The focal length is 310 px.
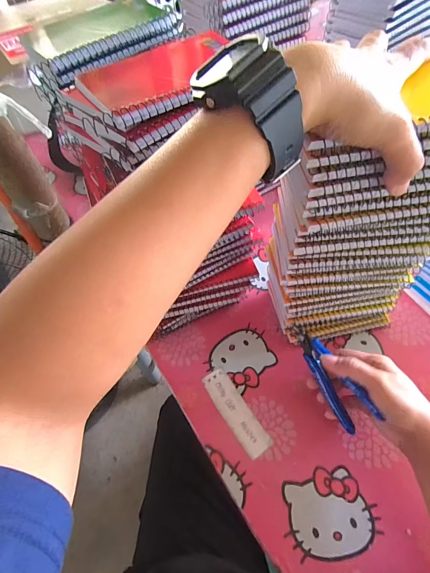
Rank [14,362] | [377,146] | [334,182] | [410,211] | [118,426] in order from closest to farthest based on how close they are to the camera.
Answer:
[14,362]
[377,146]
[334,182]
[410,211]
[118,426]

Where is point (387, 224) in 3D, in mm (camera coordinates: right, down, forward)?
(139, -50, 251)

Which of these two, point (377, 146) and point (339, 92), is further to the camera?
point (377, 146)

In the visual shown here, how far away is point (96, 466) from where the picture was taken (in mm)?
1061

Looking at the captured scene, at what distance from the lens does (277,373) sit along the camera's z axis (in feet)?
1.29

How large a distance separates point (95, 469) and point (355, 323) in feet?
3.45

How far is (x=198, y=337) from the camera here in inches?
16.78

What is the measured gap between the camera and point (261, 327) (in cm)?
42.9

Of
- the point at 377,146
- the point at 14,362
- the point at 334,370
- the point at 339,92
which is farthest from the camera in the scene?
the point at 334,370

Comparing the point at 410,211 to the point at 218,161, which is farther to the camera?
the point at 410,211

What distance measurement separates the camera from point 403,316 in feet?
1.39

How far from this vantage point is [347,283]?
12.59 inches

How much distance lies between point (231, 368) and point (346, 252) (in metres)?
0.21

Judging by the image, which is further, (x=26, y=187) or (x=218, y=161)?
(x=26, y=187)

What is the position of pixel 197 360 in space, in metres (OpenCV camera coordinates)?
(-0.023, 0.097, 0.407)

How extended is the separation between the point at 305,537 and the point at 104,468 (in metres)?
0.97

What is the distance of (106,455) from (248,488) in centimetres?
93.7

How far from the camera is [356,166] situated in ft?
0.67

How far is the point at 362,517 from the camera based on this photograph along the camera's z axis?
31.0cm

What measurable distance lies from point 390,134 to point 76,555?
1281 millimetres

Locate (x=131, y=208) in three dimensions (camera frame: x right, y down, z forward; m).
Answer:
(-0.038, -0.036, 0.142)

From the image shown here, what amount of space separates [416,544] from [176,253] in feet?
1.19

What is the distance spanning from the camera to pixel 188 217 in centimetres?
14.7
